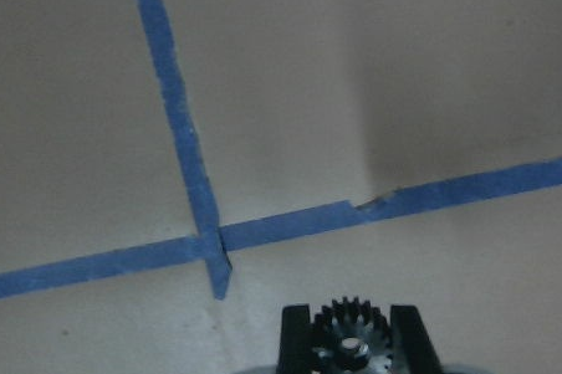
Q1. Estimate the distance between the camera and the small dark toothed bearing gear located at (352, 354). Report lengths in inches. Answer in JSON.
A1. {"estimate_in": 6}

